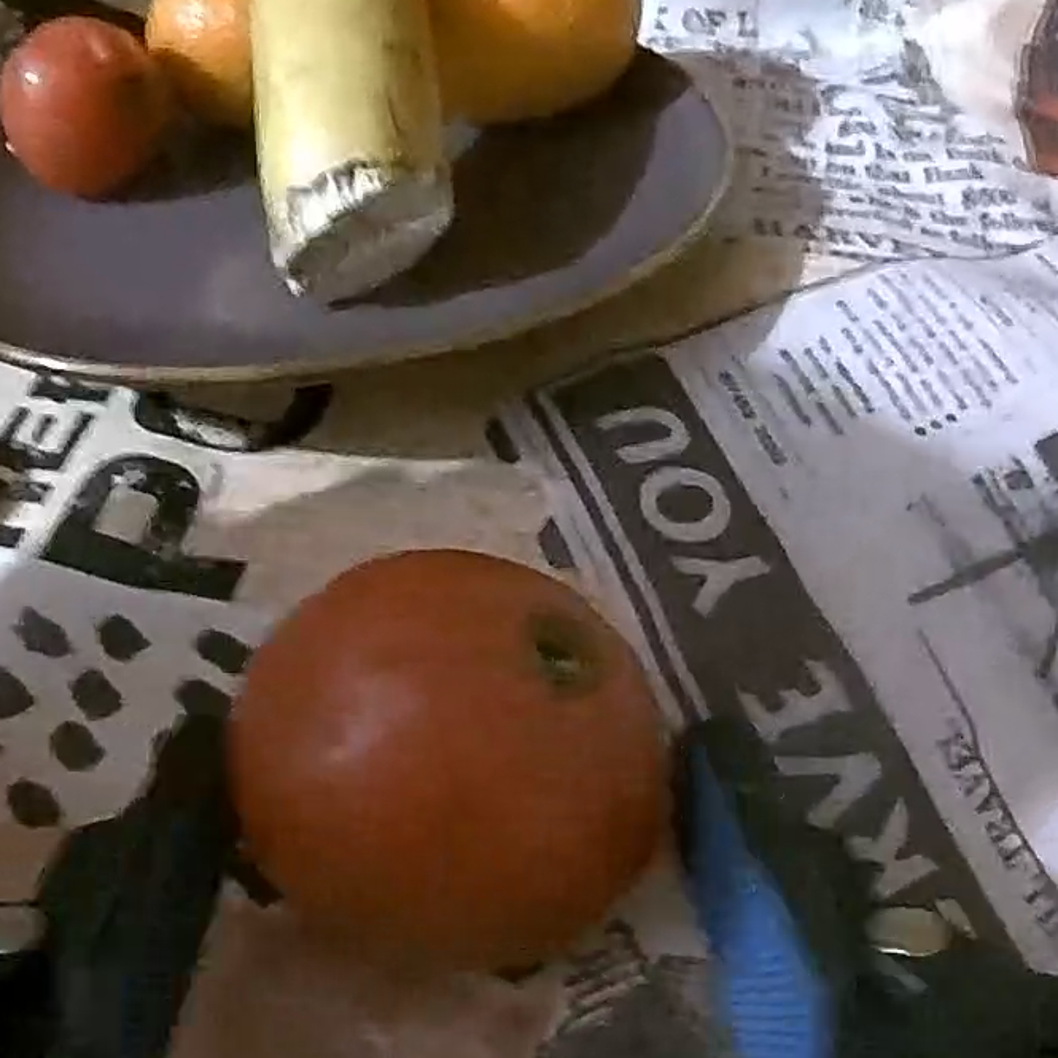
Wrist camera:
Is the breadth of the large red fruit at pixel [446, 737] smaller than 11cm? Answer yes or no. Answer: Yes.
